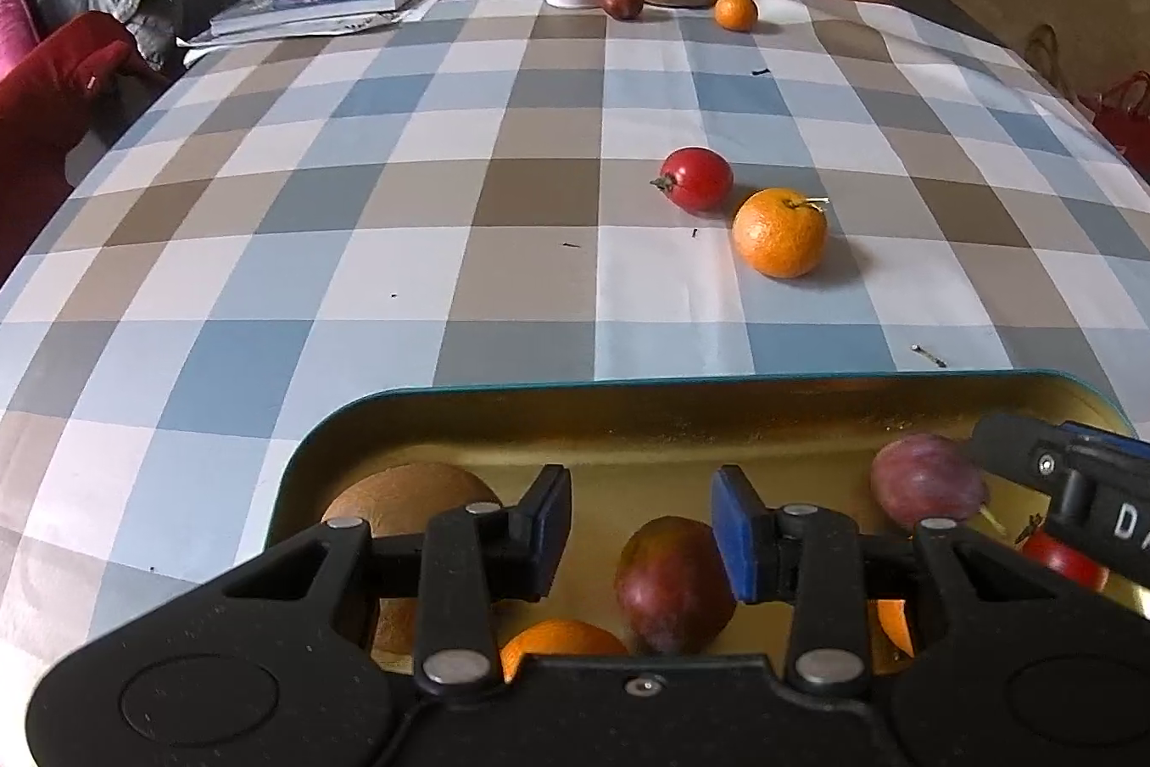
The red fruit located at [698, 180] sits 30.1 centimeters from the camera.
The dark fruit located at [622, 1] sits 49.1 centimeters from the camera.
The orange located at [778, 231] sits 26.5 centimeters from the camera.
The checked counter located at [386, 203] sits 31.3 centimeters from the camera.
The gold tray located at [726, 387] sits 20.4 centimeters from the camera.
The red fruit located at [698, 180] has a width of 3.6 centimeters.
